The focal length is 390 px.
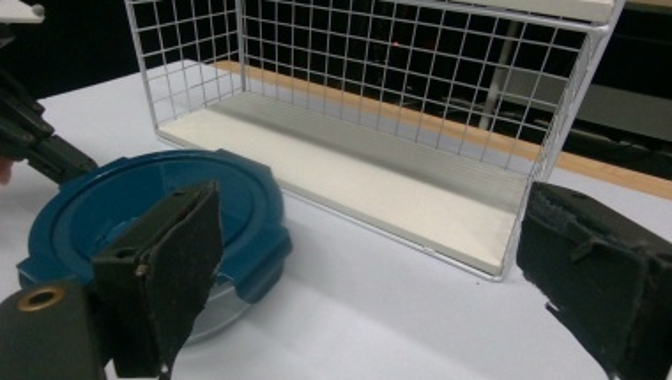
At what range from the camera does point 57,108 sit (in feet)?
1.633

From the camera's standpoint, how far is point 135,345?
6.6cm

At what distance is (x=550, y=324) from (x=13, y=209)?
1.457 ft

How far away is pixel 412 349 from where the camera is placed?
24.9 centimetres

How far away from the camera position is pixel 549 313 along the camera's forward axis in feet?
0.918

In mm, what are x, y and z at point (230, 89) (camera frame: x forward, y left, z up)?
(568, 157, 150)

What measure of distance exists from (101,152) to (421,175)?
13.67 inches

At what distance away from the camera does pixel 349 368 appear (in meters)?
0.236

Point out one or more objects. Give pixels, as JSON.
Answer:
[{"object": "container", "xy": [135, 212]}]

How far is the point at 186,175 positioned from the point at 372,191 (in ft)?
0.547

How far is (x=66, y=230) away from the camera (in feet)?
0.732

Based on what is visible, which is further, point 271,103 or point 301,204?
point 271,103

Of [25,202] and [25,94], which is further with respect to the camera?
[25,202]

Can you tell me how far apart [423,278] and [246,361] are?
5.65 inches

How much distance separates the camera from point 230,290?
0.210 m

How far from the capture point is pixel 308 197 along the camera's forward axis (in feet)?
1.200

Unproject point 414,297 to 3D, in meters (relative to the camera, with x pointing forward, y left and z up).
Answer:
(0.284, -0.058, -0.079)

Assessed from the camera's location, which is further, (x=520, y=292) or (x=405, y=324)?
(x=520, y=292)
